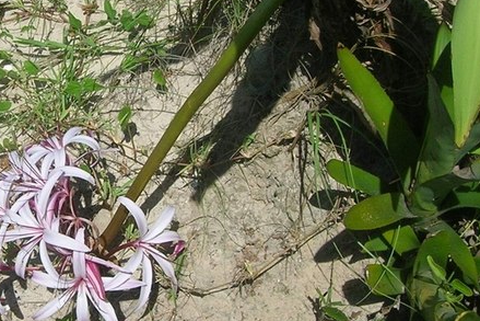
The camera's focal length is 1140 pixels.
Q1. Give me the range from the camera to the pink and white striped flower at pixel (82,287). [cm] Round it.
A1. 208 cm

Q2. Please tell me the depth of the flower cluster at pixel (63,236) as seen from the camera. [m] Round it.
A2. 2.04 m

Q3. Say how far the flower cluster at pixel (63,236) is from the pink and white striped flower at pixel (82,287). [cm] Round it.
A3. 11 cm

